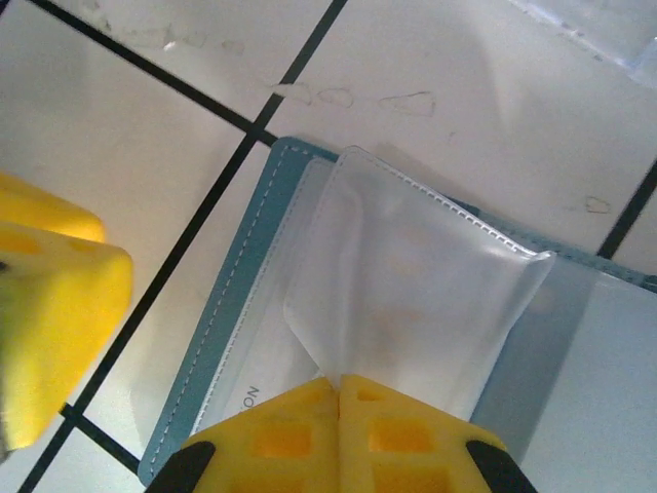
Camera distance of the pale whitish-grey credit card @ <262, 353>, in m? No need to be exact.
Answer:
It's roughly 0.11 m from the lens.
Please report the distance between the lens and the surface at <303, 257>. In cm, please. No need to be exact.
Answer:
Roughly 11 cm.
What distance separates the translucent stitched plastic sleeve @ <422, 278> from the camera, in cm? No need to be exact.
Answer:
I'd say 10 cm.
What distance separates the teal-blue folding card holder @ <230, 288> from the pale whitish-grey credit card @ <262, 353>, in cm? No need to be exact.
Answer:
About 2 cm, straight-line.
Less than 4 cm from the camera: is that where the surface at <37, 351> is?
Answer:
no
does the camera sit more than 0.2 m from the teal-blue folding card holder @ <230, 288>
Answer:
no
